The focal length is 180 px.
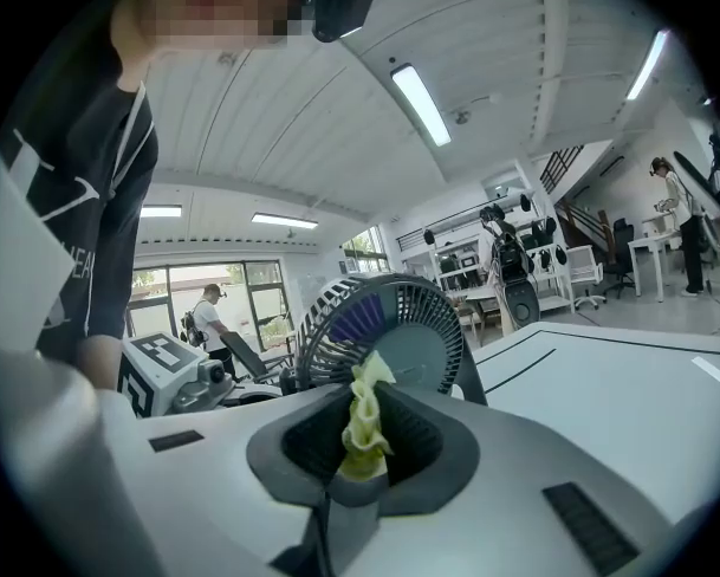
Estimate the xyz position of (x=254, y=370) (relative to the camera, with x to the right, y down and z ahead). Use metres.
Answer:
(-0.691, 0.529, 1.006)

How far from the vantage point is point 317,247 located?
5.201 meters

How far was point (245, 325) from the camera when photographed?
3.501 metres

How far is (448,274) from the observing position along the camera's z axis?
2646mm

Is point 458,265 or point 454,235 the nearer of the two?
point 458,265

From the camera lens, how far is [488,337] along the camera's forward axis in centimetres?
210.6

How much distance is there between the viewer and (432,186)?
3161 millimetres

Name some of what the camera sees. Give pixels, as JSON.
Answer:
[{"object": "round grille", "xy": [381, 328]}]

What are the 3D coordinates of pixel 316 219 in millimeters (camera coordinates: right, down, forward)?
(-944, -1491, 3669)

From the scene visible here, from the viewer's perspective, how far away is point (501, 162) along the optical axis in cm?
227.2

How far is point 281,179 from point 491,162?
3558 millimetres

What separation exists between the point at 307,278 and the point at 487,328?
399.8 cm

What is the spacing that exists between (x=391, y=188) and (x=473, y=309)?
260.9 centimetres

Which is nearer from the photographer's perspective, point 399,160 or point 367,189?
point 399,160

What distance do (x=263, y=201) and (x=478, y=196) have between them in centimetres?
669.2

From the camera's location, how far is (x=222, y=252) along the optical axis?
3293 millimetres

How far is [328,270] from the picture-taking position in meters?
5.359

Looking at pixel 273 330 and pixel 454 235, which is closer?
pixel 273 330
